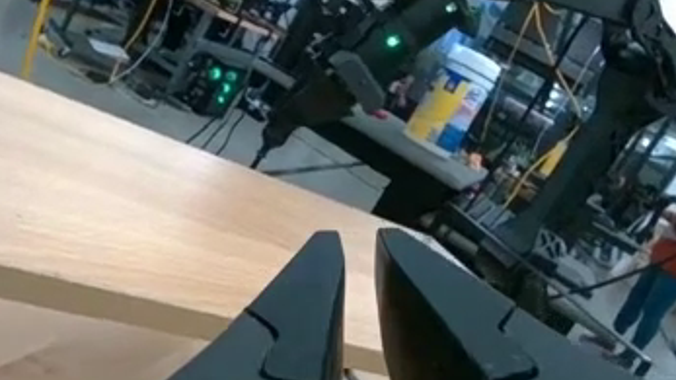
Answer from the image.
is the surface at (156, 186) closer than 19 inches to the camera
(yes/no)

yes

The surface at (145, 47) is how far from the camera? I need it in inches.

roughly 191.4 inches

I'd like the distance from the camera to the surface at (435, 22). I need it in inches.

roughly 22.3 inches

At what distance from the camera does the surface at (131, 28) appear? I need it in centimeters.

roughly 487.7 centimeters

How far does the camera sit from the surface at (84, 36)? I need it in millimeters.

roughly 4640 millimeters

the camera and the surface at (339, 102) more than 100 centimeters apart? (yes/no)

no

